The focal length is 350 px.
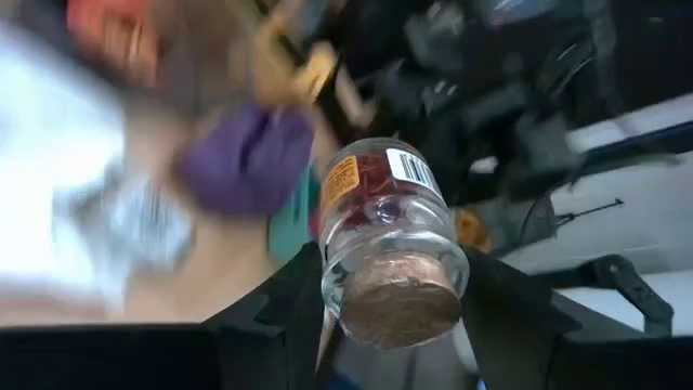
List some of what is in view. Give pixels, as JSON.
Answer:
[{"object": "cork-stoppered glass spice jar", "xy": [392, 238]}]

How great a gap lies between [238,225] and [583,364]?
1.378 ft

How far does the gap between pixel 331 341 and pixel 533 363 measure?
1.628 feet

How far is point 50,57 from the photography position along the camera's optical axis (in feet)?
0.87

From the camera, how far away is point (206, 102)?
43.7cm

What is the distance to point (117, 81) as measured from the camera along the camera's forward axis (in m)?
0.32

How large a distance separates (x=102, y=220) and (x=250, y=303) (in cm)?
27.5

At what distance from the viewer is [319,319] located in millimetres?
89

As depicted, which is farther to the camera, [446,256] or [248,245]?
[248,245]

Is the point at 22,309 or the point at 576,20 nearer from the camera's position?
the point at 22,309

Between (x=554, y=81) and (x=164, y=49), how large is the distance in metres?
0.38

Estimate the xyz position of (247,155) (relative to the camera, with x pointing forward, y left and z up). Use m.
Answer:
(0.374, 0.109, 0.046)

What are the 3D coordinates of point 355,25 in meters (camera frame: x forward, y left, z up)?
(0.559, -0.009, 0.277)

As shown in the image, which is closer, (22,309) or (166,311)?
(22,309)

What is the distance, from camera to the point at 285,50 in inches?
19.36

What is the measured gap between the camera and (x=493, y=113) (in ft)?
1.15

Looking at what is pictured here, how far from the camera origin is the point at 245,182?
382mm

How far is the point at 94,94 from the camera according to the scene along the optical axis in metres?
0.29
